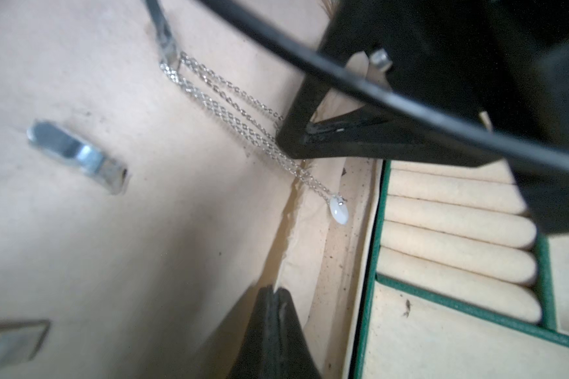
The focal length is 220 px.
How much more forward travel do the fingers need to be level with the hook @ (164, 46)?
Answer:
roughly 0.02 m
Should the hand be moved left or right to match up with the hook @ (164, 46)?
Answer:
left
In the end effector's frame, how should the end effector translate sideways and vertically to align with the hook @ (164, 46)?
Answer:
left by 0.04 m / up by 0.09 m
